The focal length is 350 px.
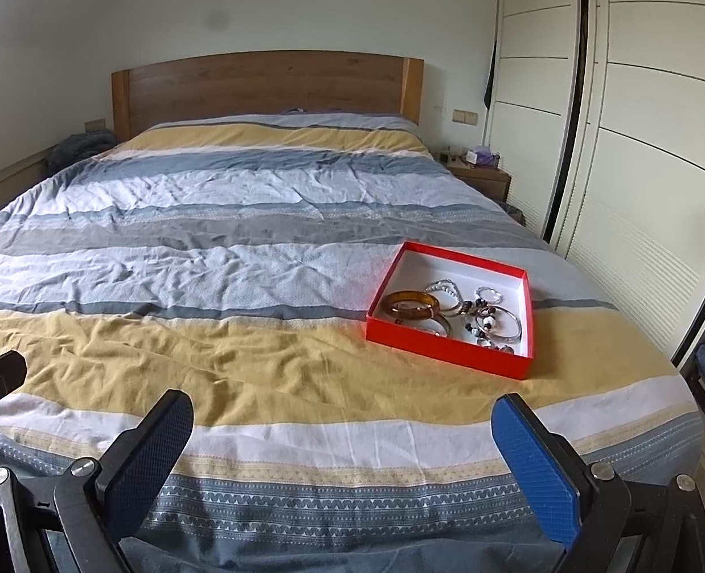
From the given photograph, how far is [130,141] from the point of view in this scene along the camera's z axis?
54.57 inches

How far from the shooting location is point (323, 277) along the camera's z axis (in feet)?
1.735

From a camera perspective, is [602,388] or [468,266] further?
[468,266]

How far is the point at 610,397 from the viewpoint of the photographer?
333 mm

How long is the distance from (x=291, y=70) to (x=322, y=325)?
1795mm

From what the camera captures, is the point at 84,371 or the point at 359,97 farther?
the point at 359,97

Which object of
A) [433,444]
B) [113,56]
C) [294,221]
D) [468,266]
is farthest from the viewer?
[113,56]

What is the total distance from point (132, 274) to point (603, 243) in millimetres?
1560

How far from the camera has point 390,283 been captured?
0.511 metres

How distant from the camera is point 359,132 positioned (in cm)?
157.1

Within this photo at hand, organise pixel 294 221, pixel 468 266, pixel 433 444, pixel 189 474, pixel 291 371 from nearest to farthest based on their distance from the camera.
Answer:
pixel 189 474
pixel 433 444
pixel 291 371
pixel 468 266
pixel 294 221

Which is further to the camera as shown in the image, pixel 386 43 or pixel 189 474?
pixel 386 43

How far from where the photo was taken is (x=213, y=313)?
44.3cm

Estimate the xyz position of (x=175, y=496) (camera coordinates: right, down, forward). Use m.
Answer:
(-0.142, 0.169, 0.219)

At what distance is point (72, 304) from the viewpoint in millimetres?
414

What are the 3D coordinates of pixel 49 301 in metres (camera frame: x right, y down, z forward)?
(-0.491, 0.021, 0.413)

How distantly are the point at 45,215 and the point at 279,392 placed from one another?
0.973 meters

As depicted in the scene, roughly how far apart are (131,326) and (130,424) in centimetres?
16.1

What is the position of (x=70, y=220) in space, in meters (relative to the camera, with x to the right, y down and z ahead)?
(-0.743, -0.180, 0.697)

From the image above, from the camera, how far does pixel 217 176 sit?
1.017 m

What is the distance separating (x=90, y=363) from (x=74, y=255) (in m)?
0.359

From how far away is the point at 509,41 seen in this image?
1586 mm

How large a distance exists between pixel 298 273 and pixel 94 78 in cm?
221.0
